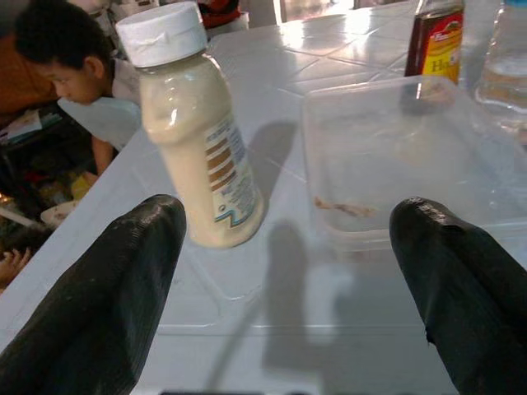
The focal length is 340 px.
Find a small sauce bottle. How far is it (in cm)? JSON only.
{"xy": [434, 49], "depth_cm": 28.6}
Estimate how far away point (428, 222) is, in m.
0.083
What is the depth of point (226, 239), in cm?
20.8
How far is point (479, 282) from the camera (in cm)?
6.3
